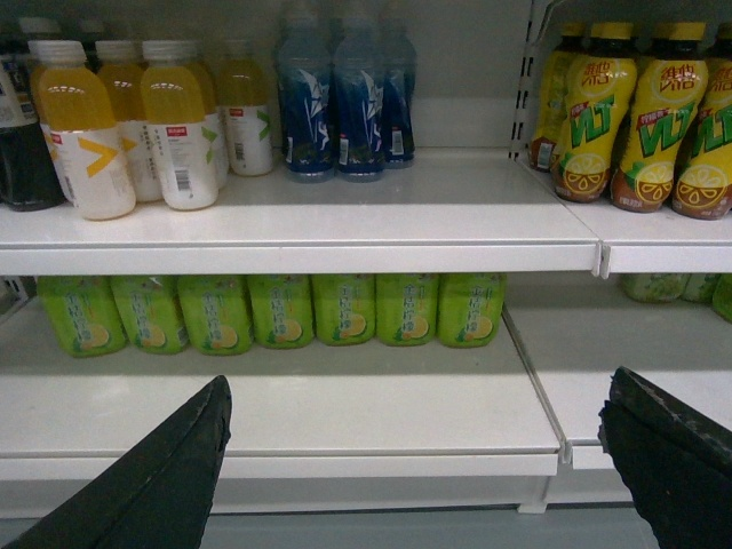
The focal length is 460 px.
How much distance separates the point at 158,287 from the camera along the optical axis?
0.66 m

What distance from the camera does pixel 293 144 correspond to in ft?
2.11

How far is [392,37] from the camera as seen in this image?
0.63 metres

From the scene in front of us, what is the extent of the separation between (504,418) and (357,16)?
0.57m

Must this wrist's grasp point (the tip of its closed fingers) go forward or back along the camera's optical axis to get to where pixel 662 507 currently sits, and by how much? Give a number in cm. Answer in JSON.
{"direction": "back", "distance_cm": 2.0}

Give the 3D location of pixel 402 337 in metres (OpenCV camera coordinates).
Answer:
(0.044, 0.089, 0.730)

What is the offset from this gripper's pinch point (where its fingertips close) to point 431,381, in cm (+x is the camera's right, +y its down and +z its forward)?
(7.6, 12.5, 58.0)

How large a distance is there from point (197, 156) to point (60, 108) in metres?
0.14

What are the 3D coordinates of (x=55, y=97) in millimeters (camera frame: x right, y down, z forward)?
(-329, -190, 470)

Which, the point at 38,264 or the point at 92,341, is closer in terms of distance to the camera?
the point at 38,264

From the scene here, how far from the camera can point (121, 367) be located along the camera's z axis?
0.70 metres

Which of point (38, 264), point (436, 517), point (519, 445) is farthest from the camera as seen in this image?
point (436, 517)

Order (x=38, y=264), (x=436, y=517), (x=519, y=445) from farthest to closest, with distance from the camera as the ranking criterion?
(x=436, y=517) > (x=519, y=445) > (x=38, y=264)

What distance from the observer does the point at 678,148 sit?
1.782 ft

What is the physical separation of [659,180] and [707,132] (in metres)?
0.07

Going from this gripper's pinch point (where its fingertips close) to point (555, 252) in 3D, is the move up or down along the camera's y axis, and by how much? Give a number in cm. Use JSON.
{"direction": "up", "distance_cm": 5.5}

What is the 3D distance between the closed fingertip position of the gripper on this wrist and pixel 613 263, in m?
0.47

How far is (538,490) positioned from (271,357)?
443 millimetres

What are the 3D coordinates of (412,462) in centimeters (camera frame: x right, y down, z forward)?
(4.9, 23.2, 58.3)

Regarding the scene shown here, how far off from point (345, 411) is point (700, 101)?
1.877 ft

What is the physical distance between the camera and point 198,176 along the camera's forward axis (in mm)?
540

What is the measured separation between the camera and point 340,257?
48.6 centimetres

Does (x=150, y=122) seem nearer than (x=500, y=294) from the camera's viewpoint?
Yes

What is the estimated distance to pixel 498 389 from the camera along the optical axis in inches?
26.36

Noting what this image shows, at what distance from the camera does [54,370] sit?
2.286ft

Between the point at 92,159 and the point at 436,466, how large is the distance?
54.3 cm

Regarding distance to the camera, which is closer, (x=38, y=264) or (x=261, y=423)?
(x=38, y=264)
